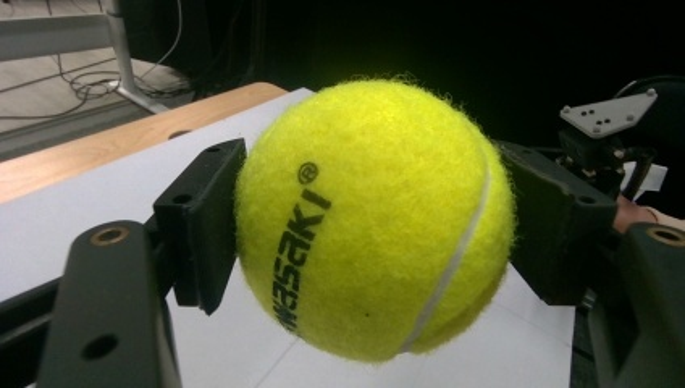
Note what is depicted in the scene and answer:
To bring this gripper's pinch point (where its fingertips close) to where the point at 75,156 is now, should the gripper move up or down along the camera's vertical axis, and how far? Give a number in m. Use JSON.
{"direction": "up", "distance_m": 0.043}

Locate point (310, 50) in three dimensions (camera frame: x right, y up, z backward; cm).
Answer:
(-13.3, 61.1, -149.4)

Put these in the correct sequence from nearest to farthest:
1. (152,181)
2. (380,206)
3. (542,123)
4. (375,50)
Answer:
(380,206)
(152,181)
(542,123)
(375,50)

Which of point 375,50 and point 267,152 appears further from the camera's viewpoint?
point 375,50

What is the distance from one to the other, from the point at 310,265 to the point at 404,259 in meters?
0.019

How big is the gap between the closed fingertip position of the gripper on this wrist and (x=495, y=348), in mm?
273

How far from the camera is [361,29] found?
1.292 m

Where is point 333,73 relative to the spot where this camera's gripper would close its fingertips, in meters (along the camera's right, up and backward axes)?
(-0.041, 0.504, -1.370)

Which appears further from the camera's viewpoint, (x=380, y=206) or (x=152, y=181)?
(x=152, y=181)

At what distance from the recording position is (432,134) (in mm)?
73

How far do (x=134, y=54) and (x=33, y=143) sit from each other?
0.773 metres

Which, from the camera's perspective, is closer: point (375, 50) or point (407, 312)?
point (407, 312)

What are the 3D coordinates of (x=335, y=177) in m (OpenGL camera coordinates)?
(-0.001, 0.003, -0.071)

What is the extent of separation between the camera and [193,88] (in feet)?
6.752

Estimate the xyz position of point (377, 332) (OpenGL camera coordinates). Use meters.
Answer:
(0.007, -0.029, -0.075)

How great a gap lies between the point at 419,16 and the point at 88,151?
1011 mm

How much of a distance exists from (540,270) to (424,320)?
3.6 centimetres

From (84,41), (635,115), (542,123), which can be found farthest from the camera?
(84,41)

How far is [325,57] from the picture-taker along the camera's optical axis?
147.8cm

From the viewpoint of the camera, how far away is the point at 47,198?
345 mm

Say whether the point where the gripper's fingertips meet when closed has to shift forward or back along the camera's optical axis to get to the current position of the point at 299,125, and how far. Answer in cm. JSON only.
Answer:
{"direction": "back", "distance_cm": 2.9}

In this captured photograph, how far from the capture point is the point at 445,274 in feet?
0.229

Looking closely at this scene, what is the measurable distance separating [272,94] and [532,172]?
0.641 meters

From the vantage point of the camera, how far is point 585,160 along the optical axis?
0.335m

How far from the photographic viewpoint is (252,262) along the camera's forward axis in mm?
84

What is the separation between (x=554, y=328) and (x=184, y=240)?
0.368 meters

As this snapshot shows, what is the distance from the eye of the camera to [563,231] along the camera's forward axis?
7.9 cm
